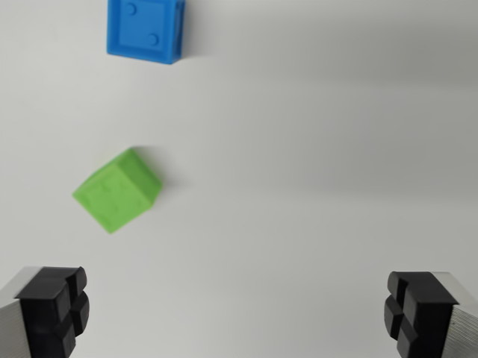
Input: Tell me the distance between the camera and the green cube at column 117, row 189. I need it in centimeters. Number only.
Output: 35.8
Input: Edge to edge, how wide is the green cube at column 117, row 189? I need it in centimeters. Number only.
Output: 7.4
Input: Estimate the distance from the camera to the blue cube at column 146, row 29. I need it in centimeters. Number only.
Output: 30.9
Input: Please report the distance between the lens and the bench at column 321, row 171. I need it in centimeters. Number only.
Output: 40.7
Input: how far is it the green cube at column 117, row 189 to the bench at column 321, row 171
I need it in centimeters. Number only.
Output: 20.9
